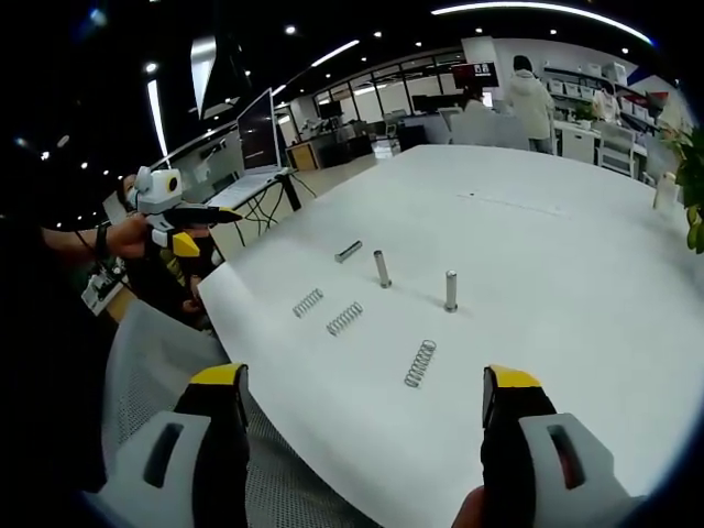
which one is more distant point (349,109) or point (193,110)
point (349,109)
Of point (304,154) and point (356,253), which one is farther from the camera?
point (304,154)
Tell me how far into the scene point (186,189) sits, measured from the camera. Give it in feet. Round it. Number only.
14
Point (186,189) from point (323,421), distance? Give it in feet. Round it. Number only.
20
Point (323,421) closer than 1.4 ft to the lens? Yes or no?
yes
